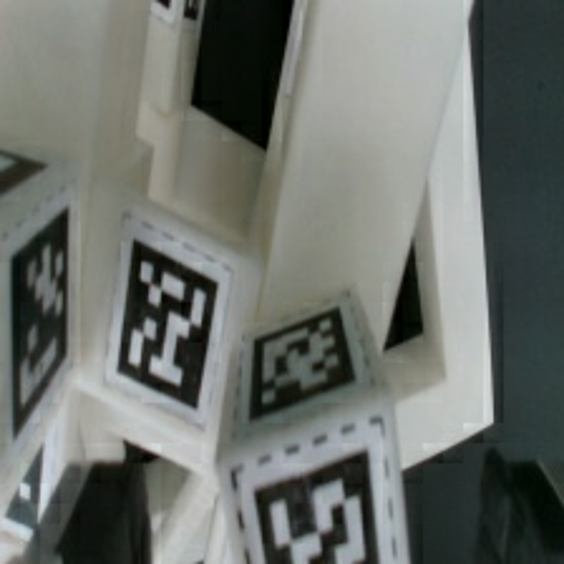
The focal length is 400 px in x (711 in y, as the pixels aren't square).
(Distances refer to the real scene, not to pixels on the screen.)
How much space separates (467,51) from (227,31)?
10.0cm

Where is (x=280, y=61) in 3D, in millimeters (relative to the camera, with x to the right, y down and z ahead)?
(-2, -55, 181)

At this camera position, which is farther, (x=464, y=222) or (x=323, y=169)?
(x=464, y=222)

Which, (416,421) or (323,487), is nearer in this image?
(323,487)

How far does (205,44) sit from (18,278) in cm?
12.4

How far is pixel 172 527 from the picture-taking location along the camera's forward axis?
0.120m

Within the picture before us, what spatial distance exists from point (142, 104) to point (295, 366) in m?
0.109

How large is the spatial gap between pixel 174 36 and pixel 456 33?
11.1 cm

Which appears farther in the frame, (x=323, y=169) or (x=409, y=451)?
(x=409, y=451)

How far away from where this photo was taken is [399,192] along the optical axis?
93 millimetres

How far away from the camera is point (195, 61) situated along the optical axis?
7.07 inches

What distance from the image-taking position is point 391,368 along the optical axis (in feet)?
0.656

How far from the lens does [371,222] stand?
9.4 cm

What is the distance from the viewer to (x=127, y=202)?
0.095 meters

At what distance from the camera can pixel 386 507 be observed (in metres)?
0.072

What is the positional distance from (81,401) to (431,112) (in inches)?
3.71

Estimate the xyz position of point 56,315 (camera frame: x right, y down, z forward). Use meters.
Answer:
(-0.050, 0.005, 0.087)

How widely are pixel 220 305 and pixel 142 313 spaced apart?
0.76 inches

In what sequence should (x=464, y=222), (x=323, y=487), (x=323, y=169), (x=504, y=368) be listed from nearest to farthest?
(x=323, y=487) < (x=323, y=169) < (x=464, y=222) < (x=504, y=368)

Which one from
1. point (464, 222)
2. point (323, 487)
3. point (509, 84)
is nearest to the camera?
point (323, 487)

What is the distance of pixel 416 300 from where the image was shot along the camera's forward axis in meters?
0.205

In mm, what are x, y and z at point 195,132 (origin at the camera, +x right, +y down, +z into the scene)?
(-42, -38, 184)

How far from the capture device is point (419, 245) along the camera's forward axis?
0.633 feet
